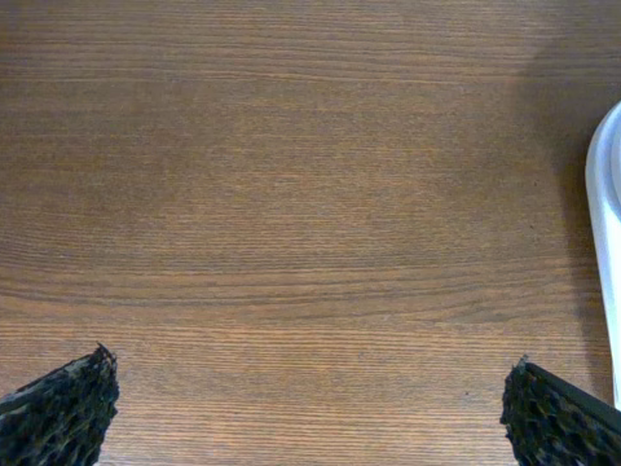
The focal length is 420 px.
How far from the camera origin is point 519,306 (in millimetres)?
262

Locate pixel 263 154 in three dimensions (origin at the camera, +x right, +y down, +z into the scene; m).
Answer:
(-0.033, -0.054, 0.293)

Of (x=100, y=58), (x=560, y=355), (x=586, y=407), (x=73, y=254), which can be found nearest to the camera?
(x=586, y=407)

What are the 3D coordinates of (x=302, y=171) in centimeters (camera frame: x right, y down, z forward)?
(-0.6, -4.2, 28.9)

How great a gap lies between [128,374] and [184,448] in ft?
0.184

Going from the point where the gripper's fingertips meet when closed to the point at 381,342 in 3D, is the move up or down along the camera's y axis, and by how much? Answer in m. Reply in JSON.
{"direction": "down", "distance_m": 0.034}

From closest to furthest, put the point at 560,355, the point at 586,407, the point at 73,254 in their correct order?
the point at 586,407 → the point at 560,355 → the point at 73,254

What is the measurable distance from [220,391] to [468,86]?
268mm

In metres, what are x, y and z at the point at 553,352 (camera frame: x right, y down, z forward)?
(0.150, 0.074, 0.255)

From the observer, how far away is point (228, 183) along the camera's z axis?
0.947ft

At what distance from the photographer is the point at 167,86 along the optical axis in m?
0.308

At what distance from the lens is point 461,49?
309 millimetres

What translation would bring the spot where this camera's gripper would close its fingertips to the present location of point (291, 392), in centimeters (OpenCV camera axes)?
(-1.2, 6.3, 15.9)

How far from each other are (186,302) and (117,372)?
0.059 m

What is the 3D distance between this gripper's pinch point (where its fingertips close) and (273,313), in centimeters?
17.4

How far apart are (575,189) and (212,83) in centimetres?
26.5

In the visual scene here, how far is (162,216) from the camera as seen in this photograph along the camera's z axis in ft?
0.933

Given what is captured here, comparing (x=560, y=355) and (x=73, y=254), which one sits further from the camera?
(x=73, y=254)

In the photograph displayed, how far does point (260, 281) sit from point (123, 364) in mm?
99

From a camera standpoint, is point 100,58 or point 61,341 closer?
point 61,341

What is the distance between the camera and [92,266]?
0.277 meters

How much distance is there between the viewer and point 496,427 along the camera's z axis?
24.6 cm

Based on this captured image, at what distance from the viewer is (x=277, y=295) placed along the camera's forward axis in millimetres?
269

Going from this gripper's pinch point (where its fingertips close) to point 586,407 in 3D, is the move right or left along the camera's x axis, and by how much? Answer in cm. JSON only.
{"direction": "right", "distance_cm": 4.8}

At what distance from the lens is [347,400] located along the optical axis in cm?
25.2

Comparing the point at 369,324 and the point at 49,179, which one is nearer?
the point at 369,324

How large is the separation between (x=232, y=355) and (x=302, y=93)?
186mm
